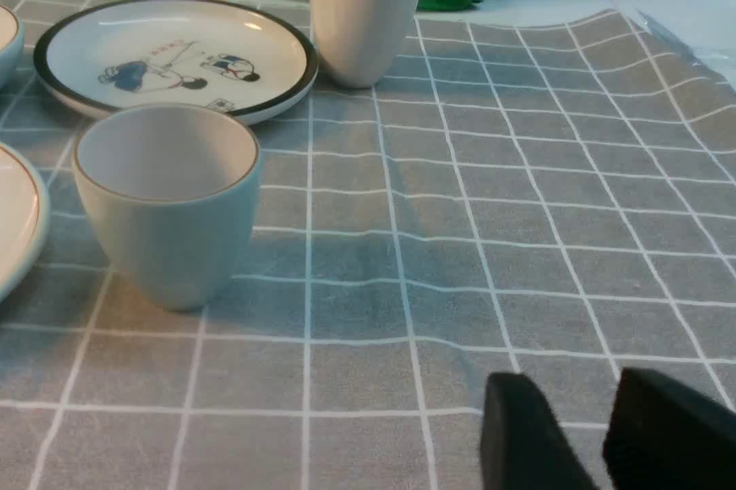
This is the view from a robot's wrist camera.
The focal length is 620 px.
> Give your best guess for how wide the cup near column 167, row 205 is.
Something like 6.8 centimetres.
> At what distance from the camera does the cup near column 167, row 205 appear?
About 23.1 centimetres.
